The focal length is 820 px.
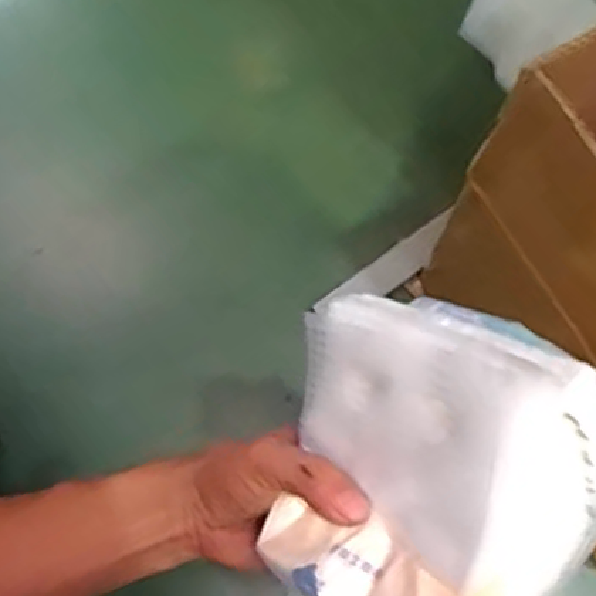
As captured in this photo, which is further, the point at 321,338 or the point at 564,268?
the point at 564,268

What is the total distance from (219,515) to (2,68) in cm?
68.2

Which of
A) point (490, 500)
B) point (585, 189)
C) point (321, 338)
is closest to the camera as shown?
point (490, 500)

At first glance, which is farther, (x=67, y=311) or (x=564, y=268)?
(x=67, y=311)

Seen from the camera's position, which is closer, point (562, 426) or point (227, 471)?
point (562, 426)

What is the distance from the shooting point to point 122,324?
852 mm

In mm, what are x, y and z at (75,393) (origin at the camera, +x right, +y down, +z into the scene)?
(-221, 95, 827)

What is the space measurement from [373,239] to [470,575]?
0.553m

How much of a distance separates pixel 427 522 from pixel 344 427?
70mm

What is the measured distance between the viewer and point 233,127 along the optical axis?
912 mm

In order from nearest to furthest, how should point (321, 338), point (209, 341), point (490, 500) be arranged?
1. point (490, 500)
2. point (321, 338)
3. point (209, 341)

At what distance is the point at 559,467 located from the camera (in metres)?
0.346

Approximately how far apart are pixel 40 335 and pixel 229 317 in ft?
0.628

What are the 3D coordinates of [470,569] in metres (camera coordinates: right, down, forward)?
(0.071, 0.112, 0.341)

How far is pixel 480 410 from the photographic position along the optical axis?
1.149ft

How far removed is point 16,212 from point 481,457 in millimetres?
677

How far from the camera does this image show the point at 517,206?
55.2 centimetres

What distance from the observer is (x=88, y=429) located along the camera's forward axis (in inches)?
32.33

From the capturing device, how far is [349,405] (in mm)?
415

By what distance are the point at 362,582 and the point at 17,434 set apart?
52.0 cm

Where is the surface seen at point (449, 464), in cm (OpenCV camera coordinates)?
(6.7, 7.4, 36.3)

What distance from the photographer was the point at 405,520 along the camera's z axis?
1.251 ft

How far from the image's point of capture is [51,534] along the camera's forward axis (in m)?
0.439
